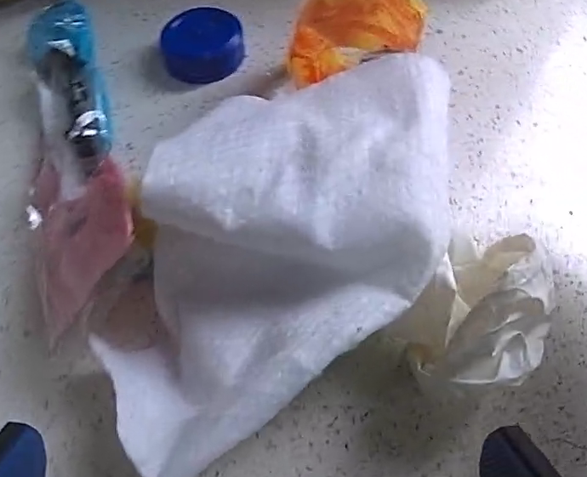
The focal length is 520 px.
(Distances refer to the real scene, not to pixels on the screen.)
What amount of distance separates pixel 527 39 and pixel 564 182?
0.107 meters

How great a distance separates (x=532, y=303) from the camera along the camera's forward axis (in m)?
0.147

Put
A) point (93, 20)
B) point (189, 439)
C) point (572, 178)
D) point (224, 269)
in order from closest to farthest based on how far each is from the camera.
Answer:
point (189, 439), point (224, 269), point (572, 178), point (93, 20)

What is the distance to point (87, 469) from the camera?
0.173m

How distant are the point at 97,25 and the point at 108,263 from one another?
0.198 metres

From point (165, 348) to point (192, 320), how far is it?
0.096 feet

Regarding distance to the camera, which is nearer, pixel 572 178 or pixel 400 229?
pixel 400 229

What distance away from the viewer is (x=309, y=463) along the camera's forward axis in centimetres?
17.9

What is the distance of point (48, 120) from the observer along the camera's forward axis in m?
0.231

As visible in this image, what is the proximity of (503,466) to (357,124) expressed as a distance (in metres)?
0.107

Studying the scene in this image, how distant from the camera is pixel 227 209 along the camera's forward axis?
0.149m

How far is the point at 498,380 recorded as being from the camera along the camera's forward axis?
149 millimetres

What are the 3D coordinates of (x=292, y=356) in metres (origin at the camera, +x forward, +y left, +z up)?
(0.144, 0.000, -0.033)

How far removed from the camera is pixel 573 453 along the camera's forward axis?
18.2cm

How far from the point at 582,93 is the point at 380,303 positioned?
0.220m

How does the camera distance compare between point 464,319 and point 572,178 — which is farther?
point 572,178

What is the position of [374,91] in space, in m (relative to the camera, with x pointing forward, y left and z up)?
(0.164, -0.027, 0.048)

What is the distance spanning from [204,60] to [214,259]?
128 mm

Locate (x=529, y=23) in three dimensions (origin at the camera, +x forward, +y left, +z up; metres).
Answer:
(0.296, -0.155, 0.142)

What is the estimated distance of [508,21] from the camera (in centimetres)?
29.4

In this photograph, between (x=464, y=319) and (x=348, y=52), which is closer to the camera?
(x=464, y=319)

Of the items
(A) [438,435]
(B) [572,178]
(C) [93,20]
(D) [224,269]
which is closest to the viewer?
(D) [224,269]

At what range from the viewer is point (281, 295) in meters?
0.156
